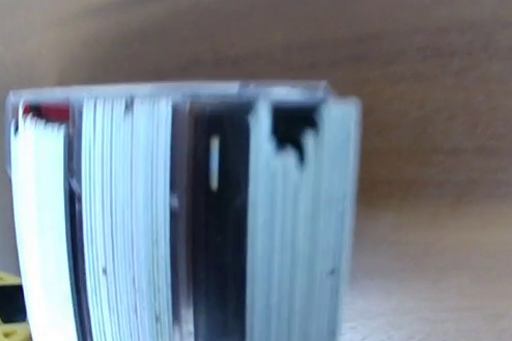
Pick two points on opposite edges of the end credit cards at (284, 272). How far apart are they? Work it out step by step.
True size ≈ 1.9 cm
Edges: (246, 272), (347, 274)
Size in pixels = sqrt((347 - 246)^2 + (274 - 272)^2) = 101 px
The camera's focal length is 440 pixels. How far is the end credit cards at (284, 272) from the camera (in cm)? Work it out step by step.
Distance from the camera = focal length * true size / size in pixels = 440 * 1.9 / 101 = 8.3 cm
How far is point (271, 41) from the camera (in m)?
0.144
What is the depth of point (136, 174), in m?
0.093
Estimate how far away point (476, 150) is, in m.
0.139
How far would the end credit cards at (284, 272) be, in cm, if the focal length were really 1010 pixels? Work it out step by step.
Distance from the camera = focal length * true size / size in pixels = 1010 * 1.9 / 101 = 19.0 cm
